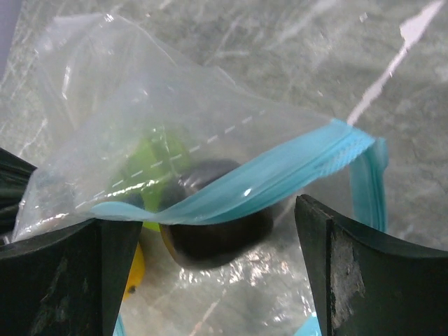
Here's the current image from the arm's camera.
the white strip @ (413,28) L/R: Right
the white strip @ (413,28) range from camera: 13.5 cm
